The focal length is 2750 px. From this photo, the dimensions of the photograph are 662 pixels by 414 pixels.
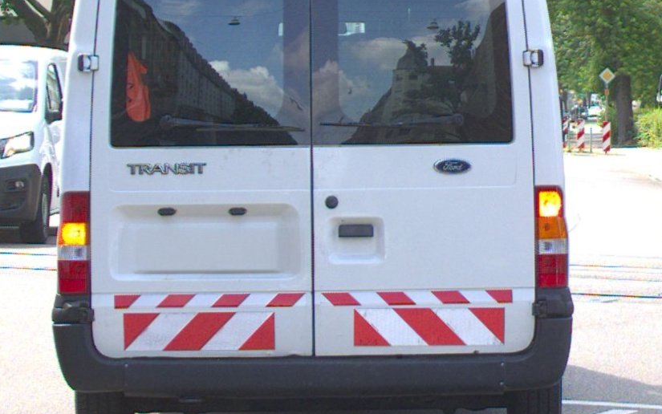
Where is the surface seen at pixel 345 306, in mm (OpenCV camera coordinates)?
(54, 360, 10052)

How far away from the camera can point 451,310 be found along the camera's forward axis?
1002 cm

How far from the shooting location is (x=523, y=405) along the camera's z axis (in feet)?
35.0

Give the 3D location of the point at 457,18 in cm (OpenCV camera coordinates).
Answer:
(58, -86, 1258)

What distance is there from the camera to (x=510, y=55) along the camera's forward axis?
426 inches

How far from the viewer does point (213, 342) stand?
33.1 ft

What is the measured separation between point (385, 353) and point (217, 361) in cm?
62

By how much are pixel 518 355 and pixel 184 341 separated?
122 centimetres

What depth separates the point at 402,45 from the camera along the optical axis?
491 inches

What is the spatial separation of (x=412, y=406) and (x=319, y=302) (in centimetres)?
65

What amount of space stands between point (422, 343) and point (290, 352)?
48 centimetres

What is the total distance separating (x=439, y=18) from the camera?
12.5 metres

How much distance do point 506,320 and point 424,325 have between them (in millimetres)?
302

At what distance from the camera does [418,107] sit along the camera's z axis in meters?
12.7

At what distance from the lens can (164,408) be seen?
1069 cm

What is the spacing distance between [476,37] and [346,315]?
289cm

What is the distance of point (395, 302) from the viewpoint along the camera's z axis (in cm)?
1002

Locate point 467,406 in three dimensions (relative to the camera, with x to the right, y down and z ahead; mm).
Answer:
(526, 762, 10601)
